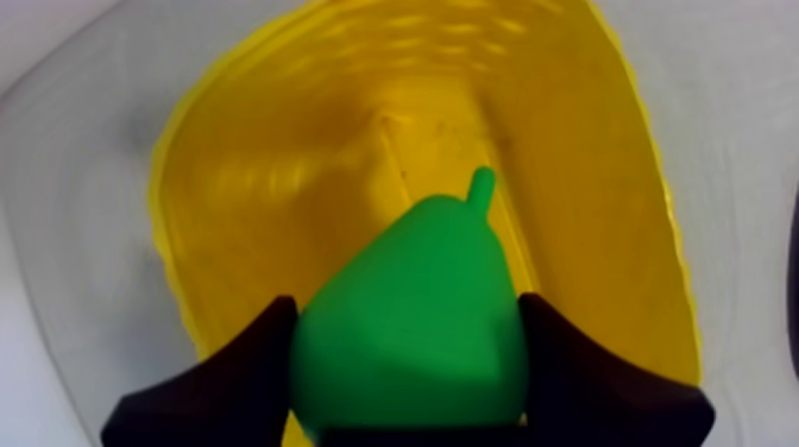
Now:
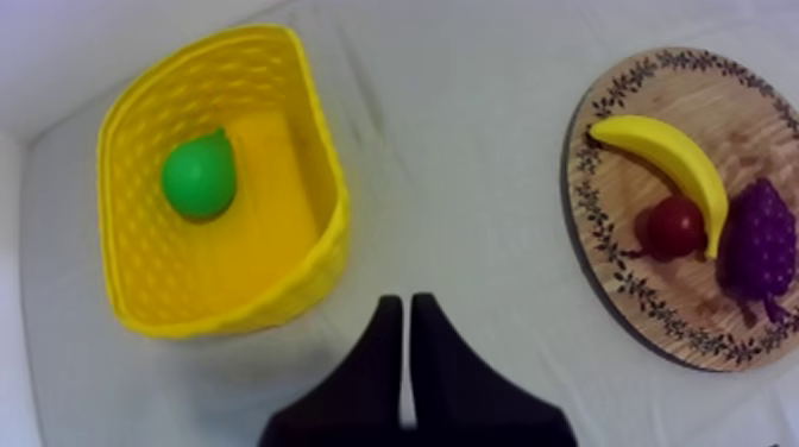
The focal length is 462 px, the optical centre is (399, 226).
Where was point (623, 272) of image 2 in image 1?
out of view
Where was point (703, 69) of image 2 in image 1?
out of view
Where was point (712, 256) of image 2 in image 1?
out of view
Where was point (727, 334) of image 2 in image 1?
out of view
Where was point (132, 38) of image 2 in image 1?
out of view
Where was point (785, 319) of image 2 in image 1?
out of view
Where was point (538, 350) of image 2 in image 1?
[741, 402]
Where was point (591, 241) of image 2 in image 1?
out of view
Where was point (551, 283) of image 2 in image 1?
[768, 335]
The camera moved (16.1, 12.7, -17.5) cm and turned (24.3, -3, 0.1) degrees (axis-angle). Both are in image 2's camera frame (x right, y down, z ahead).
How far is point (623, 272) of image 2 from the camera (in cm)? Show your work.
Match in image 1: out of view, so can't triangulate
Depth ≈ 33.8 cm
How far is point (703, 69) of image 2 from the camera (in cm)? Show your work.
Match in image 1: out of view, so can't triangulate
Depth ≈ 38.1 cm
